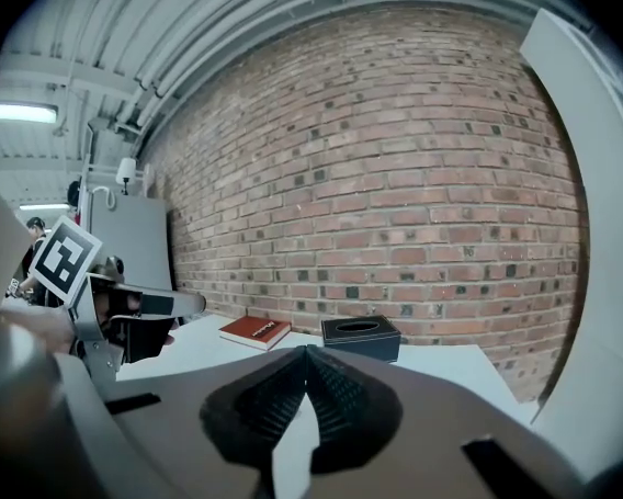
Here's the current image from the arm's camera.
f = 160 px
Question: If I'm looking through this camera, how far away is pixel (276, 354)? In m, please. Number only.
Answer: 0.092

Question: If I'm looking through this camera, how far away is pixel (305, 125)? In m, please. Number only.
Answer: 0.565

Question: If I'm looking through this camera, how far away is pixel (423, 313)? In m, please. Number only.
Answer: 0.431

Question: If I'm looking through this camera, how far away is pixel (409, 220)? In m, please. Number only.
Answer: 0.449

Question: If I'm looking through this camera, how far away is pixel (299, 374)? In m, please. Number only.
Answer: 0.091

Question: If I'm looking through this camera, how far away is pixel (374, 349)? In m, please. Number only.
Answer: 0.360

